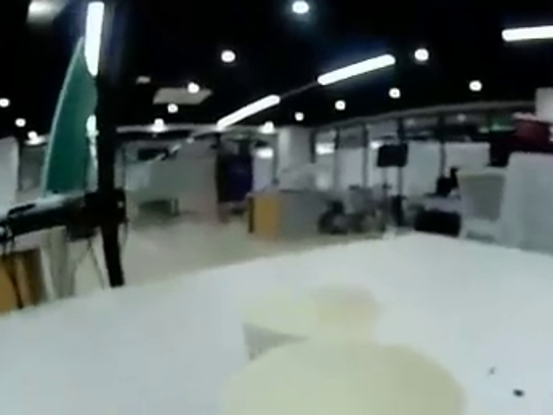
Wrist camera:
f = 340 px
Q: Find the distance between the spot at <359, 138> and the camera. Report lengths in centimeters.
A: 573.6 cm
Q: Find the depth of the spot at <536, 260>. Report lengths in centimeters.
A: 56.2 cm
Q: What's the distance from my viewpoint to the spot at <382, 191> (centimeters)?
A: 567.8 cm
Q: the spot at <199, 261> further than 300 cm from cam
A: Yes
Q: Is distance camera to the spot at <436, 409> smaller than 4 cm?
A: No
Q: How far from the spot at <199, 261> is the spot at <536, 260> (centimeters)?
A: 404.8 cm
